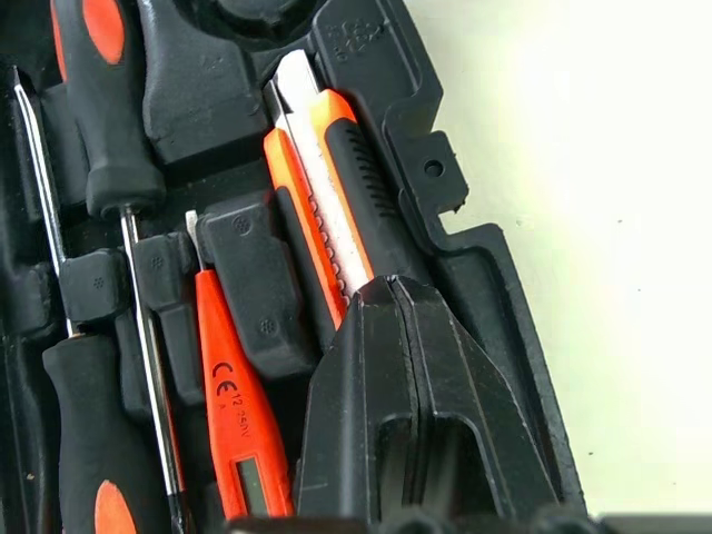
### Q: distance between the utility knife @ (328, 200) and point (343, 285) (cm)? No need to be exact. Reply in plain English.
Measured point to point, the utility knife @ (328, 200) and point (343, 285) are 2 cm apart.

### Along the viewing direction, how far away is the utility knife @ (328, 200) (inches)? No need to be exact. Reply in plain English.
From where the picture was taken, the utility knife @ (328, 200) is about 5 in away.

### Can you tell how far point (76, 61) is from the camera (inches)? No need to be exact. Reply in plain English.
The distance from the camera to point (76, 61) is 5 in.

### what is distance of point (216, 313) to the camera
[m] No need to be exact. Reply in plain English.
Point (216, 313) sits 0.12 m from the camera.

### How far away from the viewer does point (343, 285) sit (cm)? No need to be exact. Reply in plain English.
Along the camera's viewing axis, point (343, 285) is 12 cm out.

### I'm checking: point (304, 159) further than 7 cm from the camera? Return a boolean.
true

